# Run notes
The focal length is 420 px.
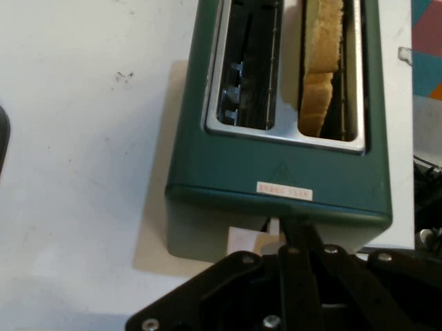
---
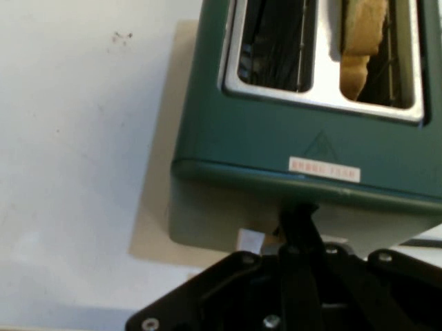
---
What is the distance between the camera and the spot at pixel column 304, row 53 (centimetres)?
Around 20.7cm

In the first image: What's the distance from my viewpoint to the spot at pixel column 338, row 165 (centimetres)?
Around 23.0cm

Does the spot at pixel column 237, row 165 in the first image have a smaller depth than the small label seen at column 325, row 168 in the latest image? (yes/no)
No

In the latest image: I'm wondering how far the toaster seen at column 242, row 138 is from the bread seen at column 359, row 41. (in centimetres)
Around 6.8cm

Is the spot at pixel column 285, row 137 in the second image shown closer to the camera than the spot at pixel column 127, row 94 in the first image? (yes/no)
Yes

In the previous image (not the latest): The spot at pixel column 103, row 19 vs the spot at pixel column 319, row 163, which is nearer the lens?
The spot at pixel column 319, row 163

